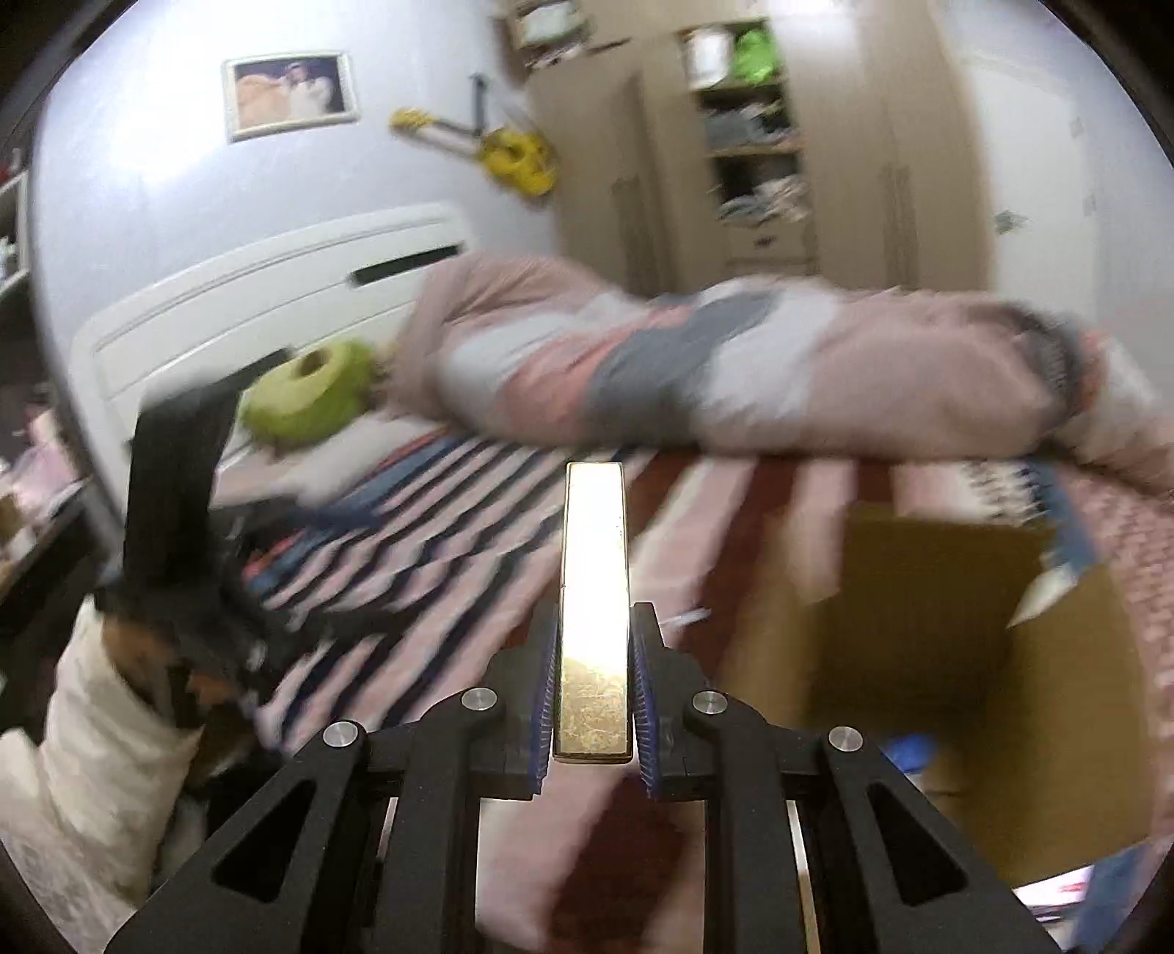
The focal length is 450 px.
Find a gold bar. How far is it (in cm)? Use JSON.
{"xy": [593, 720], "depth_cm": 9.9}
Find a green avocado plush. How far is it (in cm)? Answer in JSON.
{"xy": [307, 398], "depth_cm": 76.3}
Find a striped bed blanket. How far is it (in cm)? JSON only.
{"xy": [450, 538], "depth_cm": 57.1}
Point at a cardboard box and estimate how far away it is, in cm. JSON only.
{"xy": [878, 677], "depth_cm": 23.2}
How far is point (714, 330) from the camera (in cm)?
67.9
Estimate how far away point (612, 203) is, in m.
1.876
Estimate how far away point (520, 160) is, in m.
1.666
